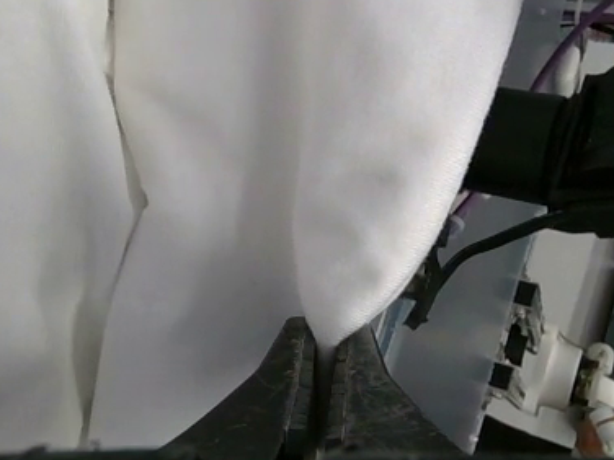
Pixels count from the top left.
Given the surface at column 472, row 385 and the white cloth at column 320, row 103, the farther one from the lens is the surface at column 472, row 385.
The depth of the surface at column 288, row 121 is fourteen centimetres.
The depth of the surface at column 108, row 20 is fourteen centimetres.
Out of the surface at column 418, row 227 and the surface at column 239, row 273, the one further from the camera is the surface at column 239, row 273.
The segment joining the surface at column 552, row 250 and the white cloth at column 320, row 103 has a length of two hundred nine centimetres.
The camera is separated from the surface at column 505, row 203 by sixty-one centimetres.
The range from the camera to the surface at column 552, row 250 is two hundred five centimetres.
